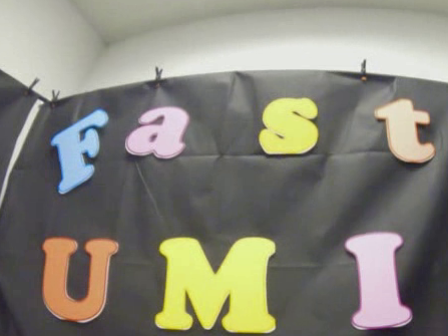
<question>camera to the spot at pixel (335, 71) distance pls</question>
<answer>The z-distance from the camera to the spot at pixel (335, 71) is 111.9 centimetres.</answer>
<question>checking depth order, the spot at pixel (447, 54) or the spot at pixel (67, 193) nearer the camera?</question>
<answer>Measured from the camera, the closer of the spot at pixel (447, 54) and the spot at pixel (67, 193) is the spot at pixel (67, 193).</answer>
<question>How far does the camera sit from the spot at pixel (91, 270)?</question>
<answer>Looking through the camera, the spot at pixel (91, 270) is about 90.7 centimetres away.</answer>
